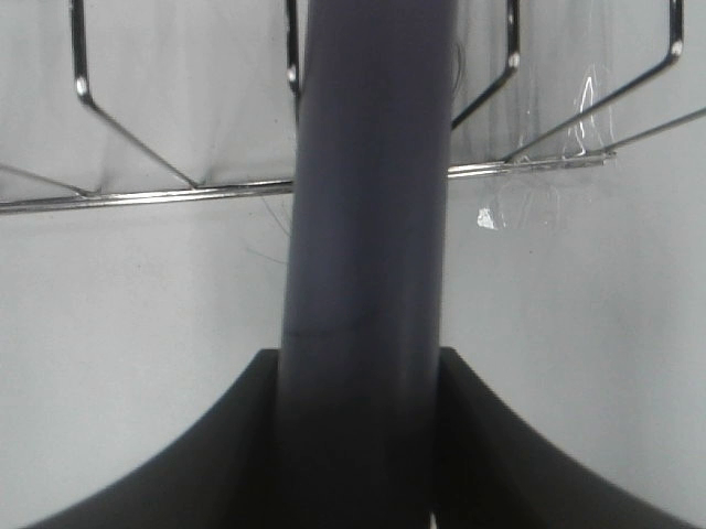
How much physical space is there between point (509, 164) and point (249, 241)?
0.332 feet

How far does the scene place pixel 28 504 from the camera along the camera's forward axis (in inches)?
7.90

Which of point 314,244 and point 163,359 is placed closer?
point 314,244

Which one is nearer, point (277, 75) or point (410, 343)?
point (410, 343)

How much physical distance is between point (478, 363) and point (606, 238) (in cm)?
6.8

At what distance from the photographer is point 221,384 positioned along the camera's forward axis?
20.5 cm

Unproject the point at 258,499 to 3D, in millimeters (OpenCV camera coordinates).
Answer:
(-16, 43, 93)

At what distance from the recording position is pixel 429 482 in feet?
0.318

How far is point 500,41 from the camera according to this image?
8.14 inches

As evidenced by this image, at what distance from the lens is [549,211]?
0.210 meters

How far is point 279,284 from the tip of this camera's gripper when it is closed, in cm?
9.1

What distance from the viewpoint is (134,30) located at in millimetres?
198

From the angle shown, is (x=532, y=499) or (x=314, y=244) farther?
(x=314, y=244)

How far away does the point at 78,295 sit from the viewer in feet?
0.656

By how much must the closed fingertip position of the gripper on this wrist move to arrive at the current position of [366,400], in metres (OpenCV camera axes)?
(0.002, -0.005, -0.028)

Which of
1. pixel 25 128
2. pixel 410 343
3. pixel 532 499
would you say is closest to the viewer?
pixel 532 499

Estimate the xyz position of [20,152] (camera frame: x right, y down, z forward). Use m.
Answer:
(-0.118, -0.033, 0.197)

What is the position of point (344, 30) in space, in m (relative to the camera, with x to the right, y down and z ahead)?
(-0.002, -0.039, 0.101)

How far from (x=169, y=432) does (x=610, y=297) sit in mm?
173

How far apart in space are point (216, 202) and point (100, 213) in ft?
0.134

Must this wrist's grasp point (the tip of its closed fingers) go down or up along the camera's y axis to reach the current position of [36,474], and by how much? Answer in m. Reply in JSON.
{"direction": "down", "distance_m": 0.051}

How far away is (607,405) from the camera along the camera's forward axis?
0.701 feet

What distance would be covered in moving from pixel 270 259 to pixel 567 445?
13.4cm

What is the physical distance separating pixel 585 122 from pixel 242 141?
12.9 cm

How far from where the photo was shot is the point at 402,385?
95 mm

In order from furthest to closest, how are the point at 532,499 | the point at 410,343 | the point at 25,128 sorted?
the point at 25,128, the point at 410,343, the point at 532,499

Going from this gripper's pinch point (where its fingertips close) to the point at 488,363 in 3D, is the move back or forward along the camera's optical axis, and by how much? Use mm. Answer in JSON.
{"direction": "forward", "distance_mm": 90}
